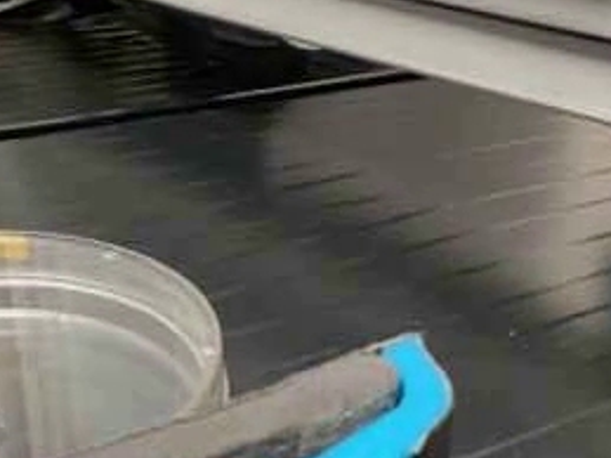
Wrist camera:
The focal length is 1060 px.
Input: What distance is point (350,114) from the camera at? Say it as you would aloud.
Output: Four hundred one millimetres.
Input: Estimate the camera's range to point (284,239). Say it as you would aloud.
Output: Two hundred ninety-three millimetres.
Input: What's the front-to-back distance from point (590,426) to point (20,46), relative to the camera? Say it as you would aloud.
Output: Two hundred sixty-one millimetres.
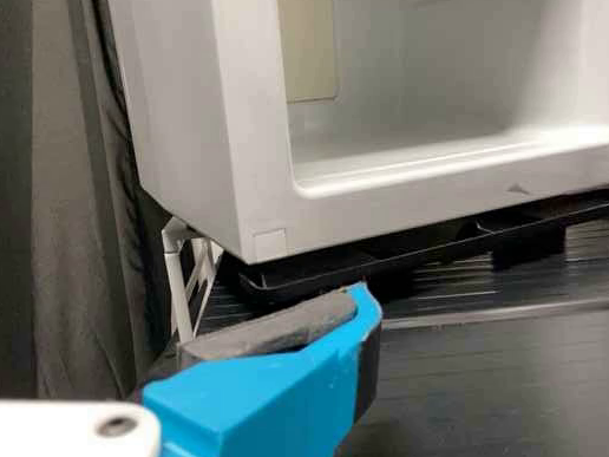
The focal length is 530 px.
Input: What distance is point (440,354) from the camera at? Say it as you would aloud.
Output: Two hundred sixty-two millimetres.
Input: Estimate the camera's range to point (604,222). Say it as you would aloud.
Output: Four hundred sixty-two millimetres.
Input: What's the front-to-back distance from point (551,36) to point (475,37), relative to the camera? Say it as you would aloud.
Output: Eighty-two millimetres.
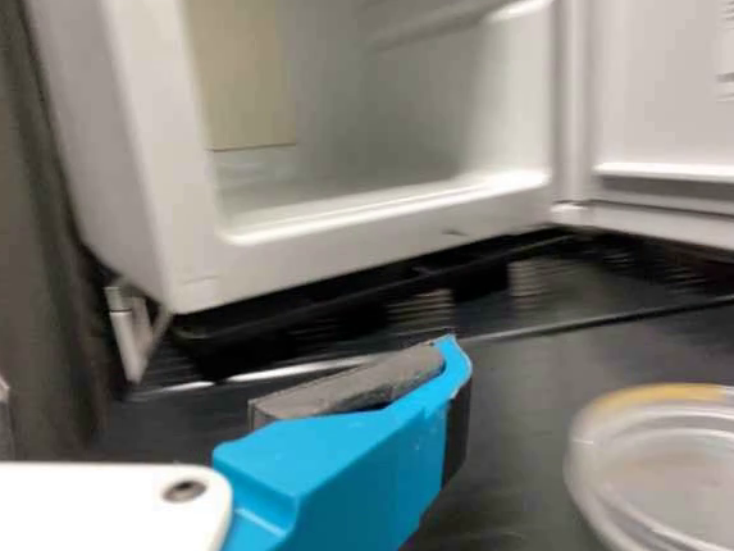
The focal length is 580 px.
Input: What distance is point (299,214) from the camera at? Say it as you would aloud.
Output: Four hundred eleven millimetres.
Input: Estimate the camera's range to point (414,142). Say it as you would aloud.
Output: Six hundred nineteen millimetres.
Input: What's the front-to-back distance from point (513,486) to point (240,57), relative to the camera? Say it as you would aloud.
Output: Three hundred seventy-eight millimetres.
